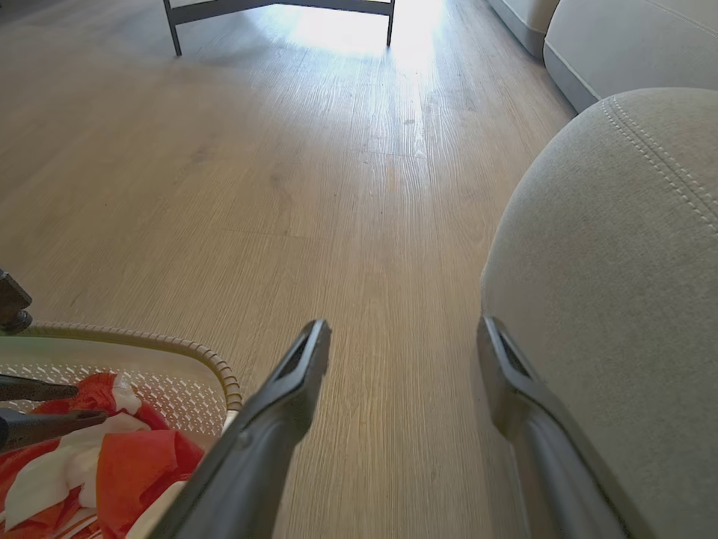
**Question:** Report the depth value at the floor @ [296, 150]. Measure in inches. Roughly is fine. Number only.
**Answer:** 32

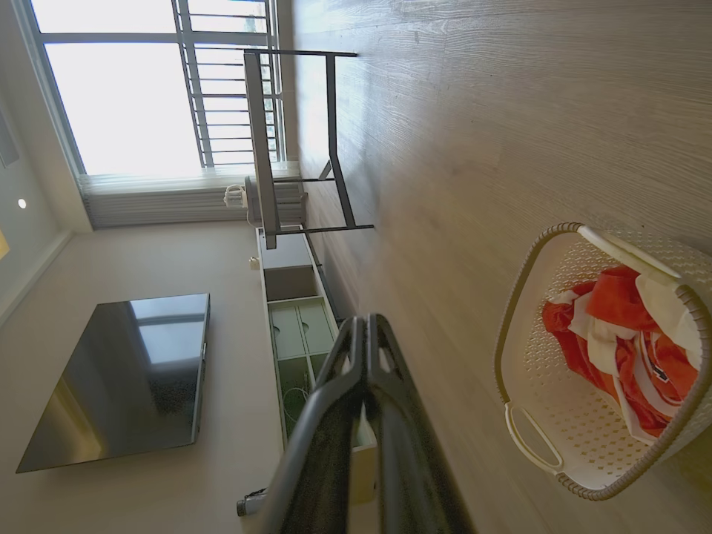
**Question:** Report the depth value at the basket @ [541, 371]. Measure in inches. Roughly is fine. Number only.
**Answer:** 21

